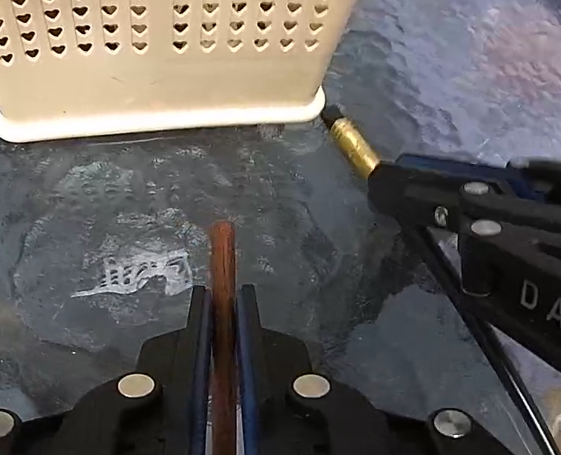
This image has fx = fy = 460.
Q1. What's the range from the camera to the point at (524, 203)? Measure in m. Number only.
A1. 0.093

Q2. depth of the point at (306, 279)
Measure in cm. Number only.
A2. 14.8

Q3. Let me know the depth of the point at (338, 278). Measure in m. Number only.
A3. 0.150

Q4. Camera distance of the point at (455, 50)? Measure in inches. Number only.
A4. 9.3

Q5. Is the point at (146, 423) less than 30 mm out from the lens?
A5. No

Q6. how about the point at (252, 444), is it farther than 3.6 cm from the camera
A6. Yes

